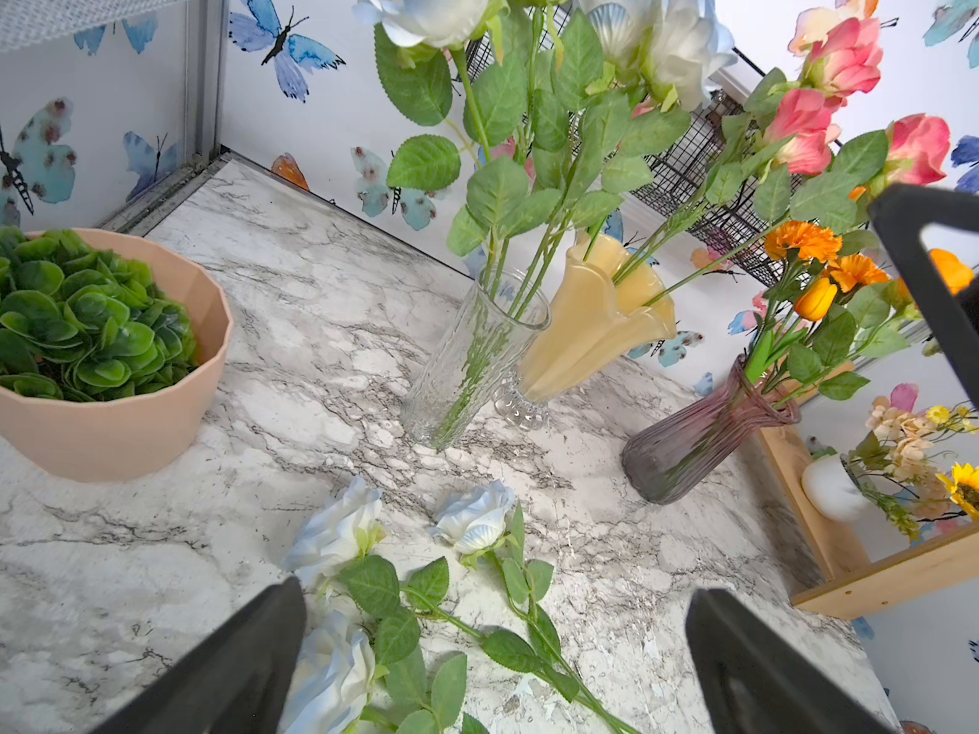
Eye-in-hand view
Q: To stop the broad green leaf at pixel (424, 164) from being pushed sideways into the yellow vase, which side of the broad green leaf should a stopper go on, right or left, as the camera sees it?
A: right
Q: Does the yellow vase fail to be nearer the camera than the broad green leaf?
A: yes
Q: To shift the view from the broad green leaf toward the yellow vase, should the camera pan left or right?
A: right
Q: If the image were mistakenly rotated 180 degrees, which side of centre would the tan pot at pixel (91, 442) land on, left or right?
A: right
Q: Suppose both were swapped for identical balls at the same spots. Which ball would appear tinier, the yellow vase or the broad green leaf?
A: the yellow vase
